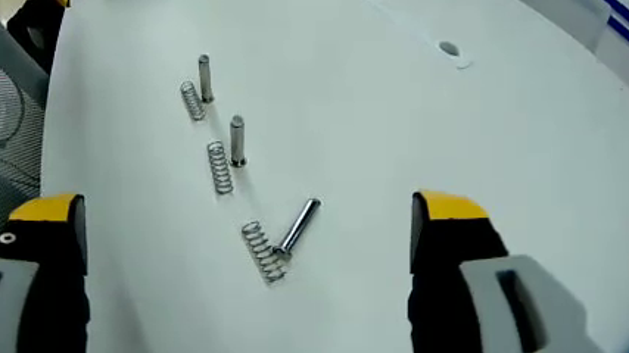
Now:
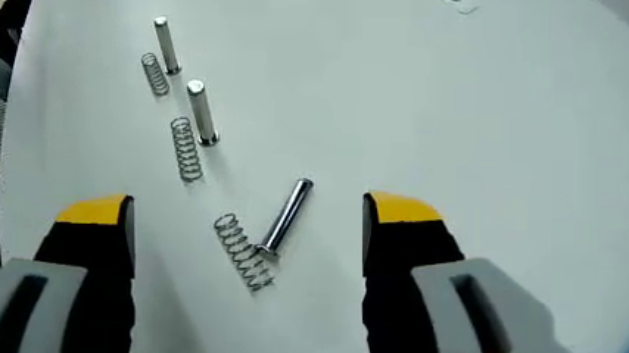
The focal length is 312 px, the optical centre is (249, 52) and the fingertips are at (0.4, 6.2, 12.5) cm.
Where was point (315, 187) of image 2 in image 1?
[322, 206]
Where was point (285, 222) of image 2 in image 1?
[297, 231]
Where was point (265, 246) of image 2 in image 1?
[282, 247]
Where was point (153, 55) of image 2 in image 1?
[192, 83]
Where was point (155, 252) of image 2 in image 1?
[188, 251]
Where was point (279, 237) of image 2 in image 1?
[292, 241]
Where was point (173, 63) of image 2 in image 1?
[208, 93]
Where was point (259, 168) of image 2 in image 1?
[279, 187]
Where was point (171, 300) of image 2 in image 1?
[199, 290]
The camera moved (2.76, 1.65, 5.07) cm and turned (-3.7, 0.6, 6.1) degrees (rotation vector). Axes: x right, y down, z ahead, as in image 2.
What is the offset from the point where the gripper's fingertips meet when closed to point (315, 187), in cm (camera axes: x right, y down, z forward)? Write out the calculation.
Match in image 1: (322, 206)
Lens distortion: too large to triangulate
Depth ≈ 19.3 cm
Right of the camera ≈ 4.4 cm
Down from the camera ≈ 9.1 cm
Offset = (right, down, depth) - fingertips = (4.4, 9.1, 19.3) - (0.4, 6.2, 12.5) = (4.0, 2.9, 6.8) cm
If I closed now, would that point be between the fingertips? no
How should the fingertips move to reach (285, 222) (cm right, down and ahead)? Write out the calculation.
Match in image 1: (297, 231)
Lens distortion: too large to triangulate
Depth ≈ 16.8 cm
Right of the camera ≈ 2.1 cm
Down from the camera ≈ 10.3 cm
Offset = (right, down, depth) - fingertips = (2.1, 10.3, 16.8) - (0.4, 6.2, 12.5) = (1.7, 4.1, 4.3) cm
If I closed now, would that point be between the fingertips? no
